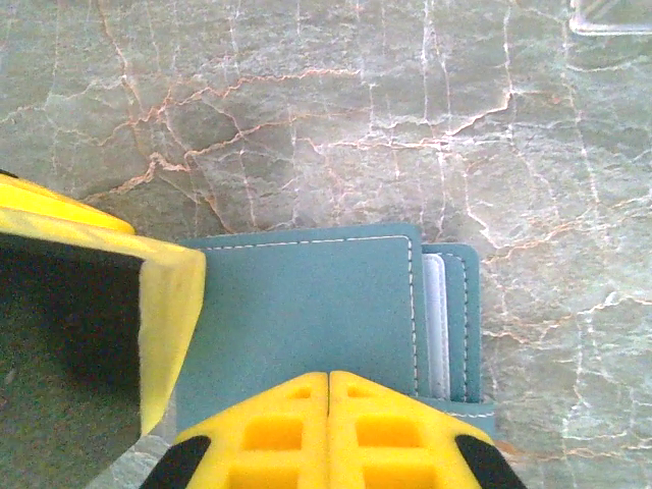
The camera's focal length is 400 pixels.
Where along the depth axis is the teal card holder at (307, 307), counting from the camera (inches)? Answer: 4
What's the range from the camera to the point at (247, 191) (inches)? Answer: 5
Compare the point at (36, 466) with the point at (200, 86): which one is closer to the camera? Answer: point at (36, 466)
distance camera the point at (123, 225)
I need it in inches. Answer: 5
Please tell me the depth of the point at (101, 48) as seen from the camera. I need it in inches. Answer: 5
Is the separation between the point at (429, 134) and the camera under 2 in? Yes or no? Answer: No
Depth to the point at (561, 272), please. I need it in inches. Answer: 4
